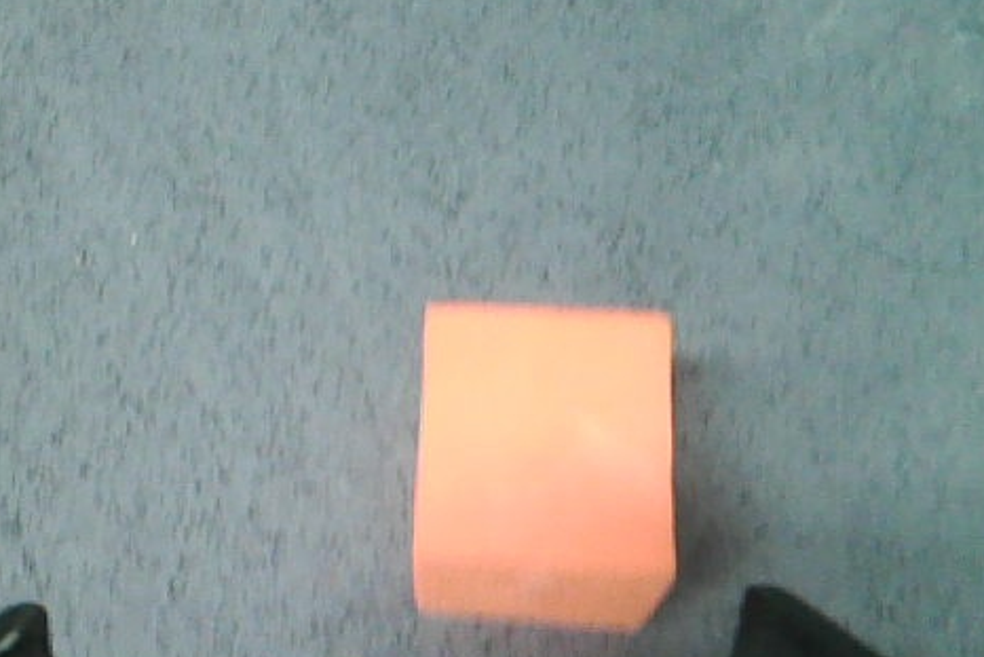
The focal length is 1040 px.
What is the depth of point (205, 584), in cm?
29.0
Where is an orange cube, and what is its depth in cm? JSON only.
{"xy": [545, 465], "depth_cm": 23.6}
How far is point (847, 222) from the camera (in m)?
0.33
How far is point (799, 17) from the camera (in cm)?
36.7
